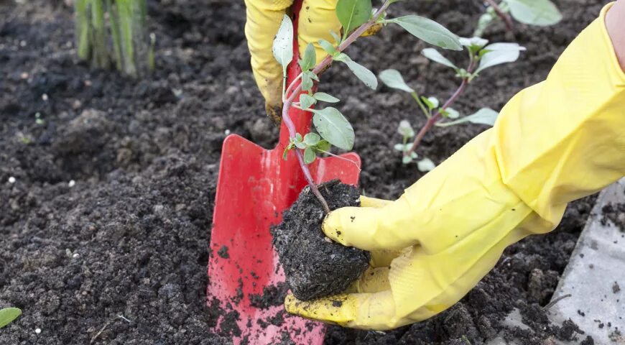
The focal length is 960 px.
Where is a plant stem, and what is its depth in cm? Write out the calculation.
Position in the image: (440, 110)
Opposite edges: (406, 155), (475, 60)
Apparent size = sqrt((475 - 406)^2 + (155 - 60)^2) = 117 px
Real size: about 9.9 cm
Depth = focal length * real size / apparent size = 960 * 9.9 / 117 = 81.2 cm
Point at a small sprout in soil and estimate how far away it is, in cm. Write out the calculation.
Position in the image: (445, 111)
Opposite edges: (395, 148), (500, 43)
Apparent size = sqrt((500 - 395)^2 + (148 - 43)^2) = 148 px
Real size: about 12.2 cm
Depth = focal length * real size / apparent size = 960 * 12.2 / 148 = 79.1 cm
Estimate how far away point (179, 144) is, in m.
0.86
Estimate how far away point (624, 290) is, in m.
0.71
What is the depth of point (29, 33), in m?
1.02
